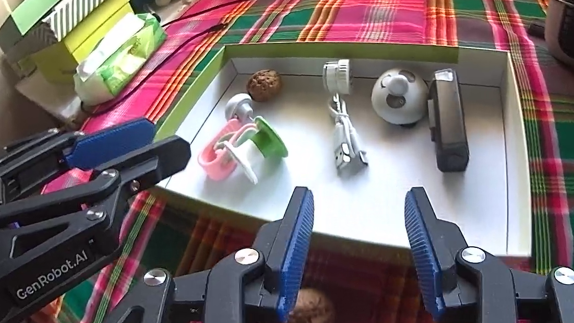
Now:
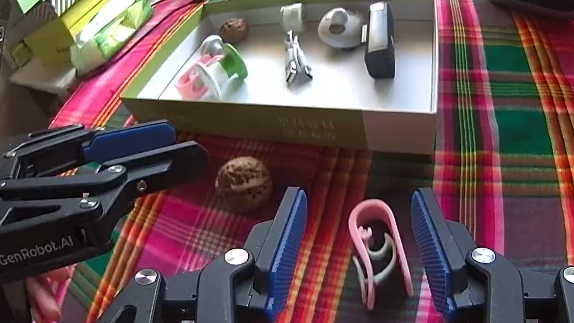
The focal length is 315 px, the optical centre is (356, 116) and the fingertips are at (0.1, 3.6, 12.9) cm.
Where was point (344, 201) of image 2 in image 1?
out of view
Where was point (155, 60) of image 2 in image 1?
[173, 114]
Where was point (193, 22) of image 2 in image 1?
[215, 65]
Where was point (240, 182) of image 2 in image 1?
out of view
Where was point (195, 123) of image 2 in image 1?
[226, 218]
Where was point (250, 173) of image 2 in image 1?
[312, 312]
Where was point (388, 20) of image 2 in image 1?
[460, 98]
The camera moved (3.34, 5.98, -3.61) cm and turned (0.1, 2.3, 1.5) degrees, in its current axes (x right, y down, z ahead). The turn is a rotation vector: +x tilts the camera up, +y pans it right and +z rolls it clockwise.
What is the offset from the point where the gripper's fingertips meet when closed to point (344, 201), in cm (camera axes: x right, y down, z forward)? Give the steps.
Match in image 1: out of view, so can't triangulate
Depth ≈ 16.5 cm
Right of the camera = (x - centre x) * depth / focal length = (344 - 356) * 16.5 / 315 = -0.6 cm
Down from the camera = (y - centre y) * depth / focal length = (201 - 116) * 16.5 / 315 = 4.5 cm
Offset = (right, down, depth) - fingertips = (-0.6, 4.5, 16.5) - (0.1, 3.6, 12.9) = (-0.7, 0.9, 3.6) cm
Is that point where the fingertips would close? no
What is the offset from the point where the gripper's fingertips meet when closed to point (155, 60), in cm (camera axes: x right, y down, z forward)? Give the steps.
Match in image 1: (173, 114)
Lens distortion: too large to triangulate
Depth ≈ 24.1 cm
Right of the camera ≈ -18.2 cm
Down from the camera ≈ -5.2 cm
Offset = (right, down, depth) - fingertips = (-18.2, -5.2, 24.1) - (0.1, 3.6, 12.9) = (-18.3, -8.8, 11.2) cm
Is that point where the fingertips would close? no
